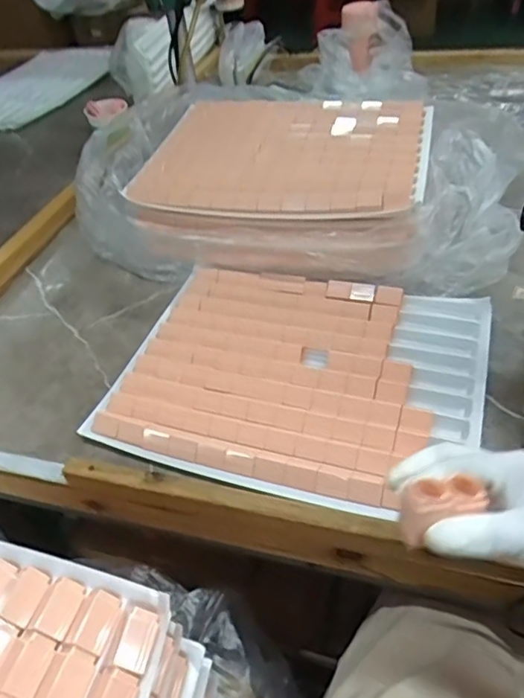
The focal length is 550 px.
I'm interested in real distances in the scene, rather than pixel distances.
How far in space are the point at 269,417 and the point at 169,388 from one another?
0.404 ft

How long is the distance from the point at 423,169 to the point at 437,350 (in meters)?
0.243

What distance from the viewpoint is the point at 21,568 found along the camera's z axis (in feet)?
1.322

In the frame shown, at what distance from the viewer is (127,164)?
78.8cm

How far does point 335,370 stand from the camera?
604 millimetres

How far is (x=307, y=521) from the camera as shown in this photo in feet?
1.563

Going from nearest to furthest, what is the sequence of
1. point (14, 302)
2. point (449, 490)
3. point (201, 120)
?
point (449, 490) < point (14, 302) < point (201, 120)

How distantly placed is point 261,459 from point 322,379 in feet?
0.388

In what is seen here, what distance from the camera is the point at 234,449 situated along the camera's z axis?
1.772 feet

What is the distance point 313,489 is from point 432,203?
37.7cm

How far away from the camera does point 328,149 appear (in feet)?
2.262

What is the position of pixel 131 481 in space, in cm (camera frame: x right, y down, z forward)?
(-12.4, 12.5, 51.9)

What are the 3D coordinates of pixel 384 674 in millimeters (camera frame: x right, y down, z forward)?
(108, 288, 484)

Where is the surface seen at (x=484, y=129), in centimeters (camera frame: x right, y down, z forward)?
(36.5, -36.0, 89.8)

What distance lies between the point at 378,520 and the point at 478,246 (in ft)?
1.307

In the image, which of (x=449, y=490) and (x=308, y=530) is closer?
(x=449, y=490)

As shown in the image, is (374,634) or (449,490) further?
(374,634)

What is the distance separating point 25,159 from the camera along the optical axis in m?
1.049

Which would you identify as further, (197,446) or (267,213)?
(267,213)

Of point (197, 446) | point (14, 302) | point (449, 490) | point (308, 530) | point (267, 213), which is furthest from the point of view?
point (14, 302)

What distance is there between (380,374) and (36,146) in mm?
885

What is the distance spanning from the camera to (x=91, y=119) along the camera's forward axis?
101.4 cm

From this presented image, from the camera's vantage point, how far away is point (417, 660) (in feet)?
1.612
